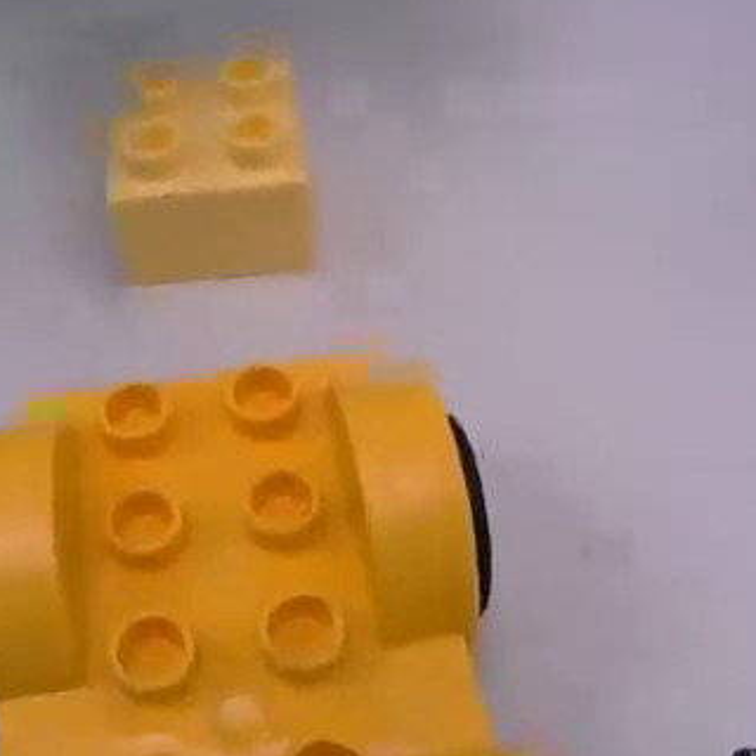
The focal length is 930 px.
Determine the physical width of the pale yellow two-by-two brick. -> 32 millimeters
